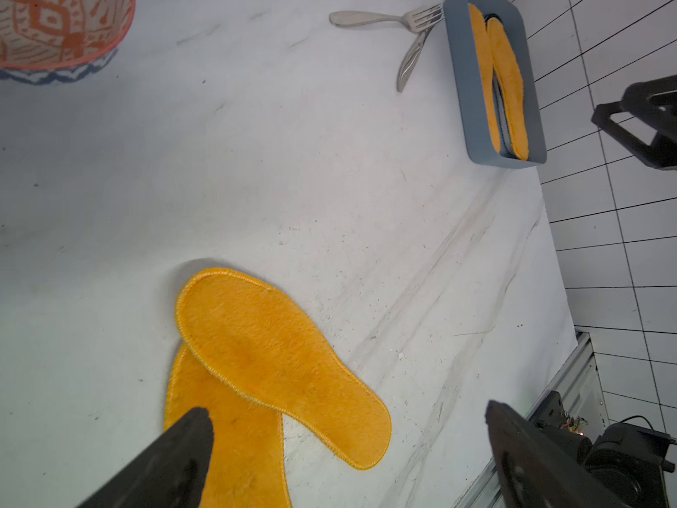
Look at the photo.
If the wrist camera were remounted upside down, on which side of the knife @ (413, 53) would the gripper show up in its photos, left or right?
right
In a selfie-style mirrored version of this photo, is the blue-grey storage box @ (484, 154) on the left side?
yes
